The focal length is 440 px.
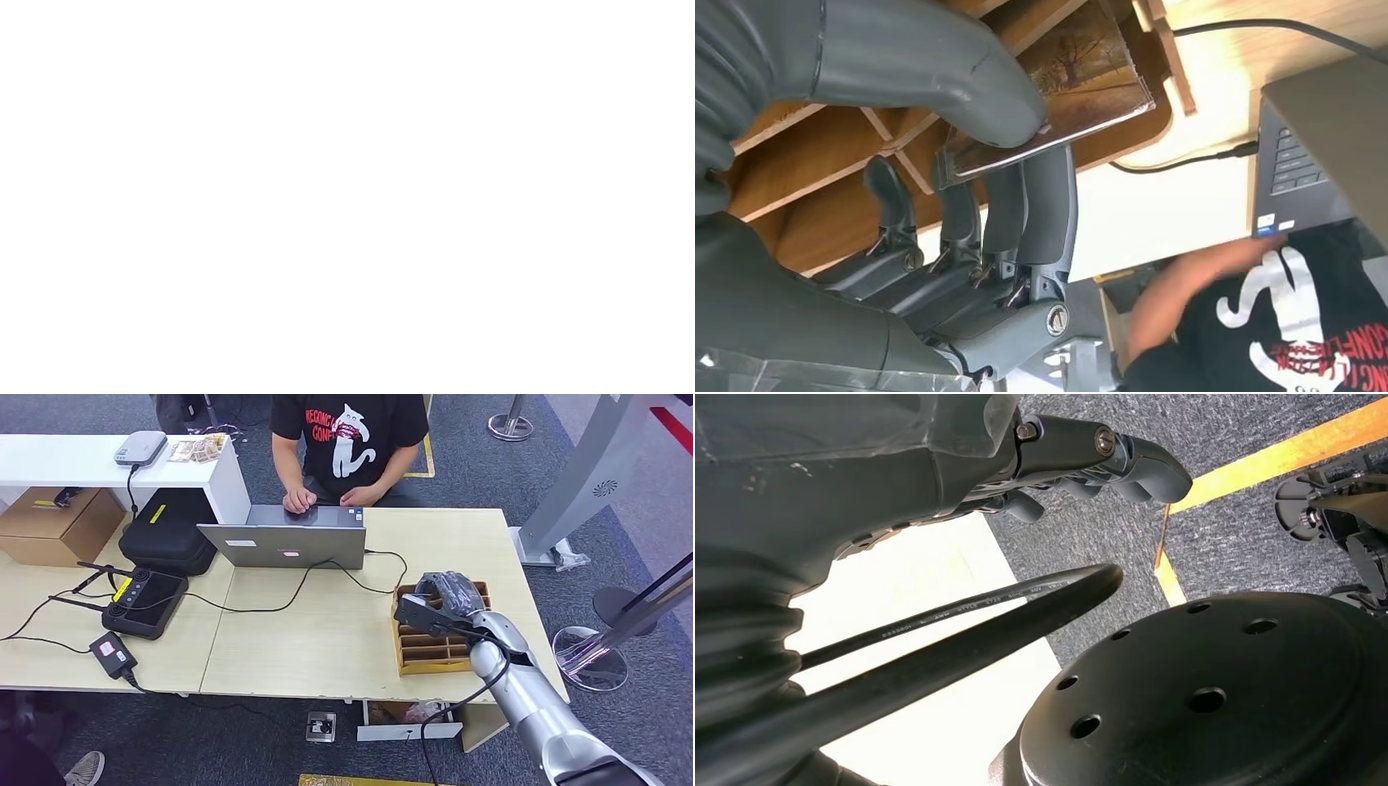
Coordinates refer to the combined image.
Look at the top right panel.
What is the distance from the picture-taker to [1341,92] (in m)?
0.337

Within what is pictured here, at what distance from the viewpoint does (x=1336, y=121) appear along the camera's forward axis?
0.316 m

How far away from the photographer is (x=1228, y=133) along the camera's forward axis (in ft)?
1.393

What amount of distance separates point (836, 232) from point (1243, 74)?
1.063 ft

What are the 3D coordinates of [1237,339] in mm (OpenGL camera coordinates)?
(364, -267, -814)

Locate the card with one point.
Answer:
(1059, 91)

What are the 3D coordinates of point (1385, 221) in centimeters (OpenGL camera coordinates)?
(18.6, -1.4, -24.1)

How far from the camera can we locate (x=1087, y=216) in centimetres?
50.9

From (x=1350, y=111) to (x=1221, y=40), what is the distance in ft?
0.338

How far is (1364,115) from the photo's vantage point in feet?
1.020

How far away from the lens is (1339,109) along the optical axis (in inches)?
12.72

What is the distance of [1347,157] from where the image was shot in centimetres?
28.7

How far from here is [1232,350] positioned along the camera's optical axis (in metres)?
0.802
